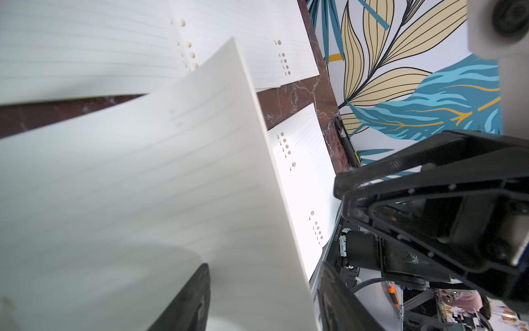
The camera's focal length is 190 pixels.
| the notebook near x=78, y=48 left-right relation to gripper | left |
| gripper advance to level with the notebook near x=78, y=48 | 0.076 m |
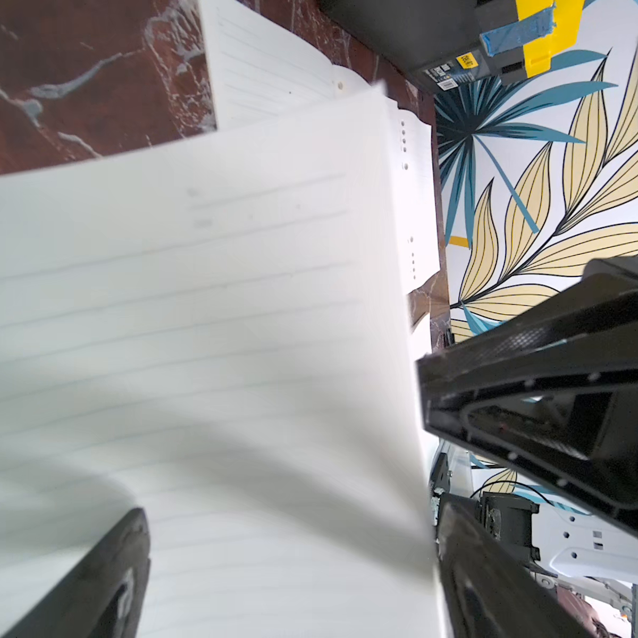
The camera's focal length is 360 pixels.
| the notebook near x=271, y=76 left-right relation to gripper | left |
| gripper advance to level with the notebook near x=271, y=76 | 0.217 m |
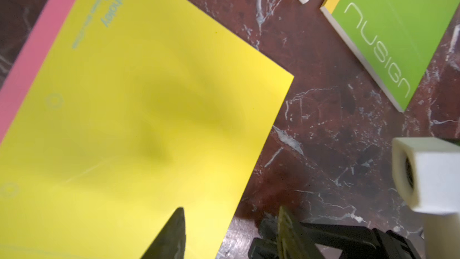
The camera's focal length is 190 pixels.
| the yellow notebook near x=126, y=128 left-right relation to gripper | left |
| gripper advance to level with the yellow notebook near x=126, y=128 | 0.035 m |
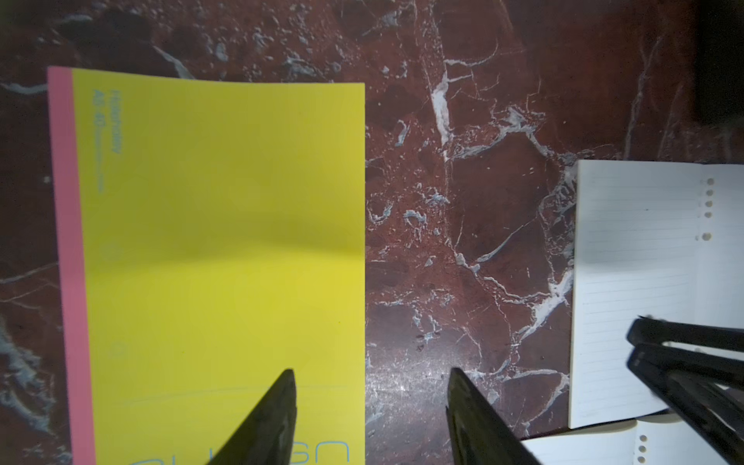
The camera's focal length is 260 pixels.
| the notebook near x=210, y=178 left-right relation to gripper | left |
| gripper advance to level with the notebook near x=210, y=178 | 0.077 m |
